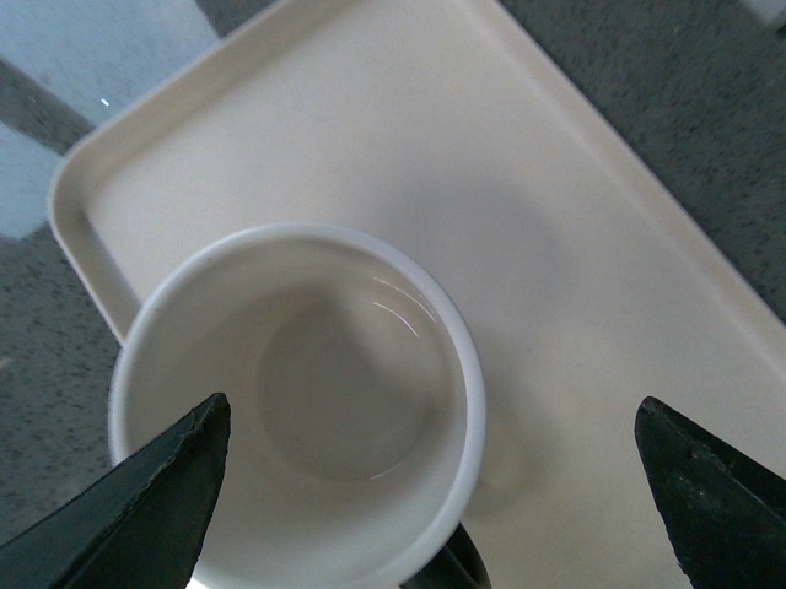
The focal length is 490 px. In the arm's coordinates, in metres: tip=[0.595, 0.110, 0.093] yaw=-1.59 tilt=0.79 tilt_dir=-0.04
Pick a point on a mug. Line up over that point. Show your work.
Mug: at (339, 352)
Spot straight below the gripper: (402, 420)
Offset right in the picture ≈ -0.028 m
Offset up in the picture ≈ 0.028 m
Picture right, in the arm's axes = (cos(yaw), sin(yaw)) = (cos(-1.59), sin(-1.59)) = (-0.019, -1.000)
Picture up, in the arm's axes = (-sin(yaw), cos(yaw)) = (1.000, -0.019)
Move = offset right × picture right + offset up × picture up = -0.028 × (-0.019, -1.000) + 0.028 × (1.000, -0.019) = (0.029, 0.027) m
Goal = tip + move = (0.595, 0.110) + (0.029, 0.027) = (0.624, 0.137) m
Distance to move = √(0.029² + 0.027²) = 0.040 m
Lined up before moving (within 0.02 m)? 0.040 ≥ 0.02, so no
